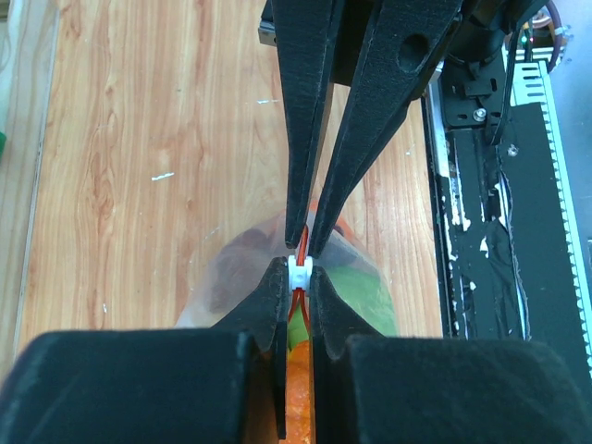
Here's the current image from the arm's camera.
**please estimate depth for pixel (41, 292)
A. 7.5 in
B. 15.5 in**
B

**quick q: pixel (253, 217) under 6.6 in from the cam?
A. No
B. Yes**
A

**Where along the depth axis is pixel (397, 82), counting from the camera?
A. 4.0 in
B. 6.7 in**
A

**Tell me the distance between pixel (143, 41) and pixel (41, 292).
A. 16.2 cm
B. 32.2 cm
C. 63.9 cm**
B

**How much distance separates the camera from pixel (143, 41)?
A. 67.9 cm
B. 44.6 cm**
B

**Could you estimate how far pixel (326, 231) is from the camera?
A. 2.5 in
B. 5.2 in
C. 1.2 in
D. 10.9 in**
B

